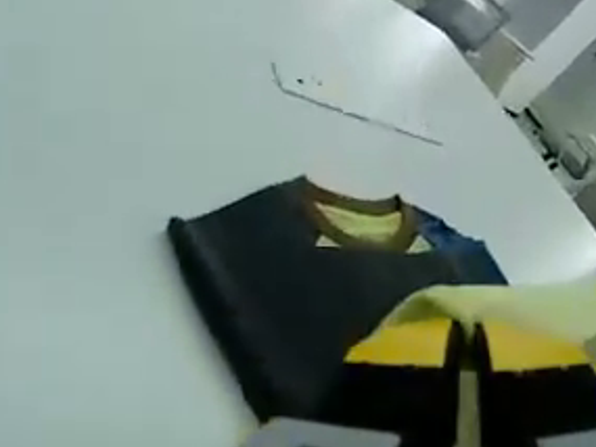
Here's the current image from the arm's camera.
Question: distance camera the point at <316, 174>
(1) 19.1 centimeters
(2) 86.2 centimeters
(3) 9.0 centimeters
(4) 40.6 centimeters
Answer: 4

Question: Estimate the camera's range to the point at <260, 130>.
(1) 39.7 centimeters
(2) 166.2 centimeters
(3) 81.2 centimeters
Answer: 1

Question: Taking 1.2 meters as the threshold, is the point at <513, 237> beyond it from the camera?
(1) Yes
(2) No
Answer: 2

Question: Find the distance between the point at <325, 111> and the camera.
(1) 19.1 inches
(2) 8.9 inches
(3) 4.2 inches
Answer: 1

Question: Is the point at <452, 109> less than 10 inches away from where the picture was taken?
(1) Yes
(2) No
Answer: 2

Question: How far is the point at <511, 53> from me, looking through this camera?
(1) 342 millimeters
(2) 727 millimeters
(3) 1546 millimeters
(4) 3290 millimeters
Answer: 4

